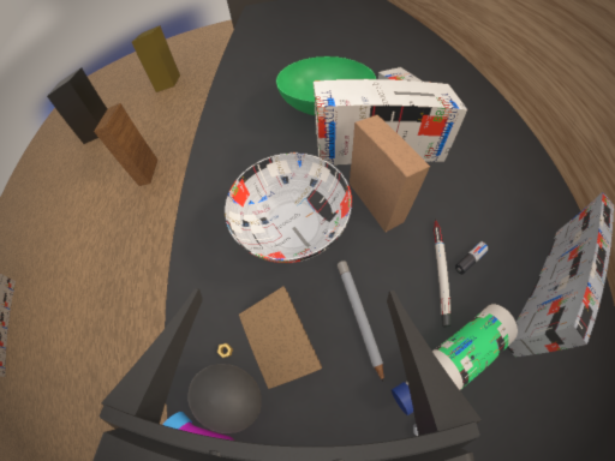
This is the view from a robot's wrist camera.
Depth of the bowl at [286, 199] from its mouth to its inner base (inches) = 2.0
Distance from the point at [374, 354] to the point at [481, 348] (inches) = 4.0
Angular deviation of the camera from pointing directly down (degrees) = 28
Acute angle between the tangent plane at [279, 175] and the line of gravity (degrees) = 33
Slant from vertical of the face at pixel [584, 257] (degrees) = 0
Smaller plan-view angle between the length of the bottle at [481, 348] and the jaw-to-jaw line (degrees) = 27
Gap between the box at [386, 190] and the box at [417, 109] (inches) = 0.9
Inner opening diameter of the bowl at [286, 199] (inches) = 5.0
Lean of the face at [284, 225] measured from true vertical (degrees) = 90
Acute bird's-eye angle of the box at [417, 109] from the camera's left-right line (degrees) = 3
